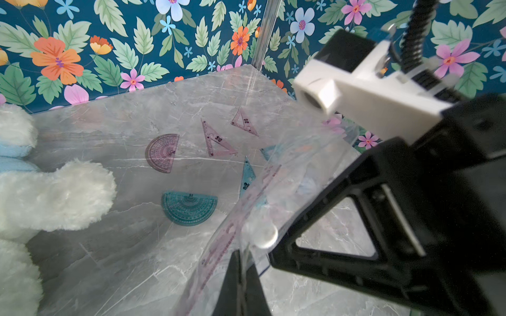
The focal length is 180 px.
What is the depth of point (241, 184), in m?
0.374
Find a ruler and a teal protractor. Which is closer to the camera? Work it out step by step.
Ruler: pixel (209, 133), depth ~ 43.9 cm
Teal protractor: pixel (188, 208), depth ~ 31.9 cm
Depths: 31.9 < 43.9
Answer: teal protractor
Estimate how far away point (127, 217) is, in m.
0.287
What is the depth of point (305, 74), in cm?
11.1
